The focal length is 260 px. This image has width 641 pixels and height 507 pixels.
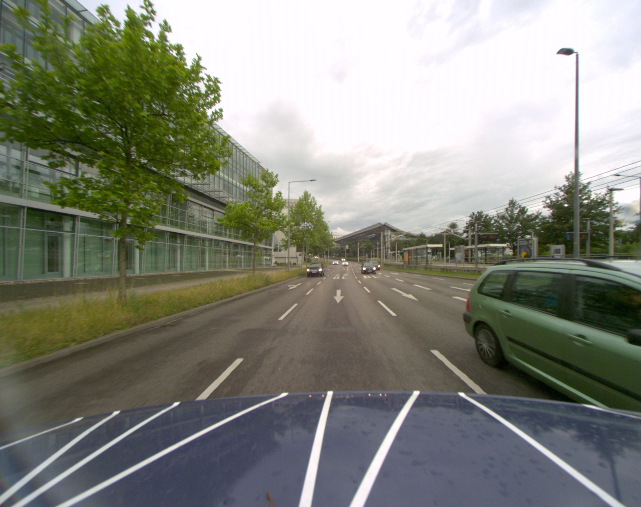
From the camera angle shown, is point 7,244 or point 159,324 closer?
point 159,324

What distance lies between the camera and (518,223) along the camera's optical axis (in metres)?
45.7

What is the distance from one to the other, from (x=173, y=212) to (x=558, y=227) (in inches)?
1907

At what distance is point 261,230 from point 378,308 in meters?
14.4

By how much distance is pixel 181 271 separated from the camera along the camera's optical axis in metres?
26.7

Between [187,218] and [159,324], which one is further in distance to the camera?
[187,218]

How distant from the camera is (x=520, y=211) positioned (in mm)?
47037

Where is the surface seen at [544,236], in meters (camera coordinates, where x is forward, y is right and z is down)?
(37.79, 34.38, -2.55)

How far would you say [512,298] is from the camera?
3.33 m

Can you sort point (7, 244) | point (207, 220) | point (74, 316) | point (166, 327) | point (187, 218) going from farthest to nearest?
1. point (207, 220)
2. point (187, 218)
3. point (7, 244)
4. point (166, 327)
5. point (74, 316)

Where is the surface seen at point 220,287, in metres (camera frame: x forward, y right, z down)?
(14.56, -5.61, 1.93)

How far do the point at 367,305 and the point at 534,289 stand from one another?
718cm

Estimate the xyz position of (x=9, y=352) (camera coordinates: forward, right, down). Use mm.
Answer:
(4605, -5382, 1719)

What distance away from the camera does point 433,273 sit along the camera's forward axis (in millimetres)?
27339

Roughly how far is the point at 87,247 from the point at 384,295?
20505mm

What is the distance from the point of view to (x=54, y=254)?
1666 cm

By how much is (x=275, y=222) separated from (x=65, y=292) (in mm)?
13014

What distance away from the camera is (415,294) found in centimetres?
1233

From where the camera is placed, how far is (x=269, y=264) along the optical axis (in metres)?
52.9

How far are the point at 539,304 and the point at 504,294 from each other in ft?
1.21

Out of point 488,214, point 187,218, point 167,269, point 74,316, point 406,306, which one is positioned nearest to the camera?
point 74,316

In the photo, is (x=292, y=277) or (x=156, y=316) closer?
(x=156, y=316)

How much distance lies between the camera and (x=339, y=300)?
11448mm
